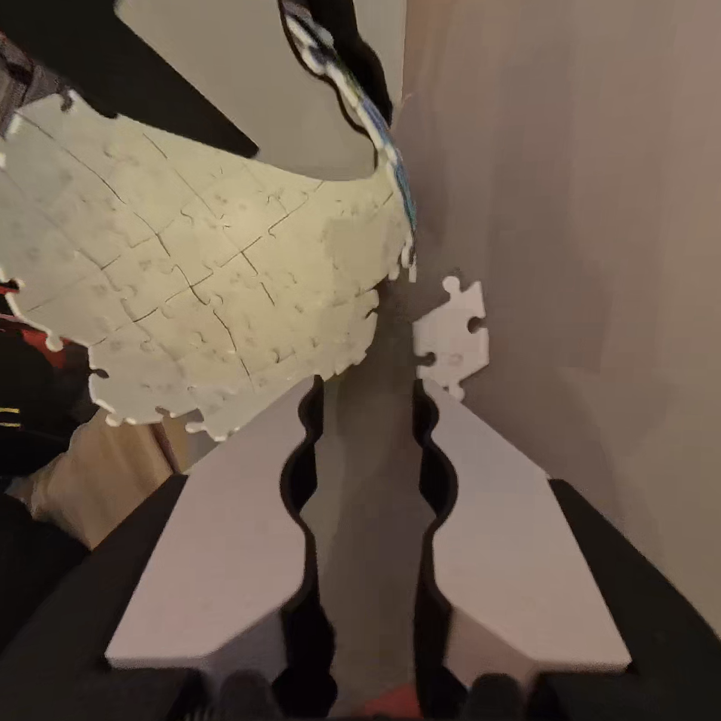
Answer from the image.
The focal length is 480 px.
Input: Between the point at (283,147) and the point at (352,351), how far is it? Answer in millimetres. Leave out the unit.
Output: 72
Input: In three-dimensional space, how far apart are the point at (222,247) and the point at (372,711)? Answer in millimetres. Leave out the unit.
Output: 193
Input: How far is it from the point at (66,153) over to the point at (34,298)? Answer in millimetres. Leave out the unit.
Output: 50
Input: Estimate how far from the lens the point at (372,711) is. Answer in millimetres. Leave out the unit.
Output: 157
